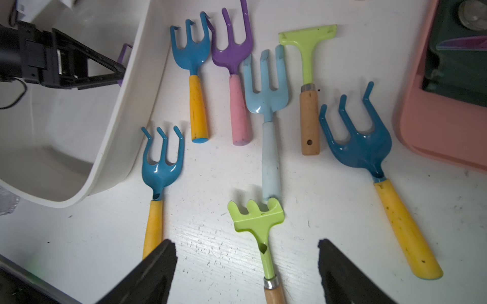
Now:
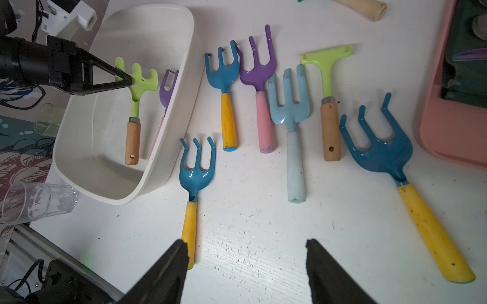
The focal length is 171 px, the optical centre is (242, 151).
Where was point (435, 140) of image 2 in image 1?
[414, 134]
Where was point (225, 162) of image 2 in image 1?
[195, 154]
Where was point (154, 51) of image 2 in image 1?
[110, 19]
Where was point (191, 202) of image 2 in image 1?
[155, 201]
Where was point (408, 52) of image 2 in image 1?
[392, 37]
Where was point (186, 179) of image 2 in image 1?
[149, 174]
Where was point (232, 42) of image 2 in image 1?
[202, 13]
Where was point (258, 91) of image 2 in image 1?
[232, 74]
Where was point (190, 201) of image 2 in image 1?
[154, 199]
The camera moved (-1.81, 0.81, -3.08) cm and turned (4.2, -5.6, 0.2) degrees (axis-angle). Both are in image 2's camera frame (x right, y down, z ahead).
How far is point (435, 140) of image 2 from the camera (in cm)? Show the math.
In image 1: (414, 134)
Lens distortion: small
Without the rotation = (414, 134) rotated by (-4.2, 5.6, -0.2) degrees = (450, 145)
Parallax in x = 450 - 435 = 15 px
Pixels from centre = 450 - 242 = 208 px
Depth = (focal length · move right - pixels from centre · move ahead) / parallax = (171 · (-1.81) - 208 · (-3.08)) / 15 = (-309.51 - (-640.64)) / 15 = 331.13 / 15 = 22.1 cm
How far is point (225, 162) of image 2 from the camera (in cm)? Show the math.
In image 1: (195, 154)
Lens distortion: small
Without the rotation = (195, 154) rotated by (-4.2, 5.6, -0.2) degrees = (212, 167)
Parallax in x = 212 - 225 = -13 px
Pixels from centre = 212 - 242 = -30 px
Depth = (focal length · move right - pixels from centre · move ahead) / parallax = (171 · (-1.81) - (-30) · (-3.08)) / (-13) = (-309.51 - 92.4) / (-13) = -401.91 / (-13) = 30.9 cm
